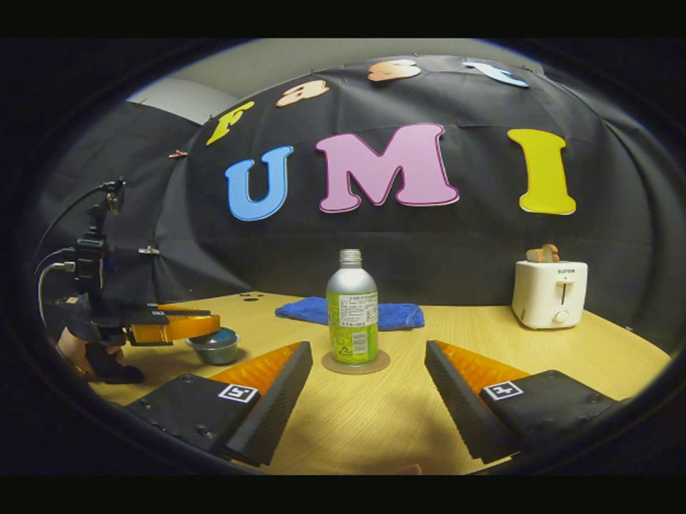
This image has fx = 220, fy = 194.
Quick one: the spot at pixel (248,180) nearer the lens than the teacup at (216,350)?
Nope.
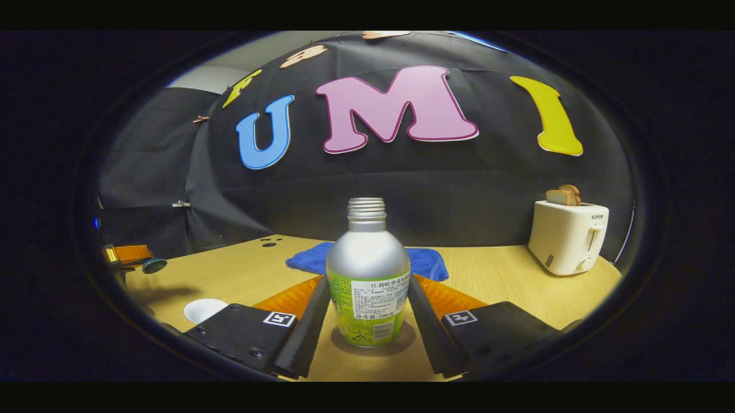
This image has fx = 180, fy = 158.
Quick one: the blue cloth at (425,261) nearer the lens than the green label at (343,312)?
Nope.
